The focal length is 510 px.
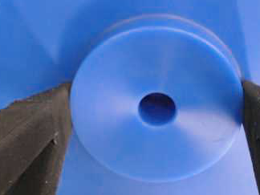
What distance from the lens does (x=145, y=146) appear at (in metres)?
0.165

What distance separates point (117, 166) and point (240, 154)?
4.3 centimetres

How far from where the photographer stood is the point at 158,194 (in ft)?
0.613

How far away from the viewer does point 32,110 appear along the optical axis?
0.131 metres

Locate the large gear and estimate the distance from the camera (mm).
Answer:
[157, 111], 166 mm

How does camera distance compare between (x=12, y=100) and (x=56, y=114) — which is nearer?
(x=56, y=114)

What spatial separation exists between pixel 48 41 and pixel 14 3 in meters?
0.016

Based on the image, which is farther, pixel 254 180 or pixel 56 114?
pixel 254 180

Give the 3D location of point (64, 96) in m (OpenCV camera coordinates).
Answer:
(-0.019, 0.000, 0.152)

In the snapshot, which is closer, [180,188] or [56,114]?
[56,114]

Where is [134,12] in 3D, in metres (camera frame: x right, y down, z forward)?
(0.001, -0.027, 0.164)

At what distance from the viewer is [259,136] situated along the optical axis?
0.455 ft

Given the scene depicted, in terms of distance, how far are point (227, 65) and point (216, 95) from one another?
0.034 ft

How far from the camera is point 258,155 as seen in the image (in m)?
0.141

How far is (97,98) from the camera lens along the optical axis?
158mm

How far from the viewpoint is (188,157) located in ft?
0.541

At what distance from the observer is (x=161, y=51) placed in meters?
0.149
